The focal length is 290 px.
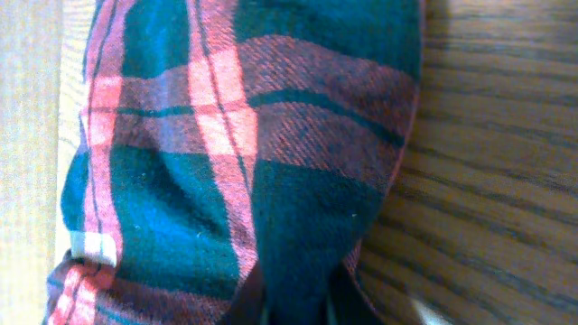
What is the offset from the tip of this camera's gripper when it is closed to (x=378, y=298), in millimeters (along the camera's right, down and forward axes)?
(31, 12, 4)

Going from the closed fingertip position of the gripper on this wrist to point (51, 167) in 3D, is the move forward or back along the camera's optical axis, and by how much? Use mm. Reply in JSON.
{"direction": "forward", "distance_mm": 191}

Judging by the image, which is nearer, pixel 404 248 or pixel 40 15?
pixel 404 248

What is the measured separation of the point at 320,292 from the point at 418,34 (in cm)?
7.5

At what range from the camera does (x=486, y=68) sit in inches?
3.12

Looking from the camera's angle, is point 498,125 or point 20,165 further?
point 20,165

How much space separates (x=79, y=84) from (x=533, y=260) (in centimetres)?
30.2

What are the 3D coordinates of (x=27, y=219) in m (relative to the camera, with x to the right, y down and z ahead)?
(-0.263, 0.057, 0.290)

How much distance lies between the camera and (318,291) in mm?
68

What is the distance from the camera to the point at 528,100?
7.4 cm

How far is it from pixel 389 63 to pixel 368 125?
0.061ft

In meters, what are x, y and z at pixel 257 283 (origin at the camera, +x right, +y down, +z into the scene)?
(-0.008, 0.029, 0.071)

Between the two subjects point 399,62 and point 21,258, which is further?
point 21,258

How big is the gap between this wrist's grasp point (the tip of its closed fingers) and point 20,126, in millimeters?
304

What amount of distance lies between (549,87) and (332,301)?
7.4cm

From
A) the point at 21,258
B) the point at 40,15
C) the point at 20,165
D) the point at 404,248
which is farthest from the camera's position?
the point at 21,258

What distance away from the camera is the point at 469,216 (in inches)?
3.28

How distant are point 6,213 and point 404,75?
14.58 inches

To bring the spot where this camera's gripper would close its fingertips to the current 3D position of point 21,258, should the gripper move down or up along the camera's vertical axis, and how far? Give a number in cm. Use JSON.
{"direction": "down", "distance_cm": 6.5}

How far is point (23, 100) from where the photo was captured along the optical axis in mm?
258

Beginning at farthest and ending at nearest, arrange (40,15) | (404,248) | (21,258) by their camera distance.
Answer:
(21,258)
(40,15)
(404,248)

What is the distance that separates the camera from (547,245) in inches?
2.89

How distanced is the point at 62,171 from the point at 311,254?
29.8 centimetres

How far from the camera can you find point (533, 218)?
0.07 m

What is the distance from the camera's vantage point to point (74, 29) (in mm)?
237

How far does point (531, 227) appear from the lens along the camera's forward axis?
0.247 ft

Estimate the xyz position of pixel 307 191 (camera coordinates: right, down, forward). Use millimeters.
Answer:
(4, 7, 76)
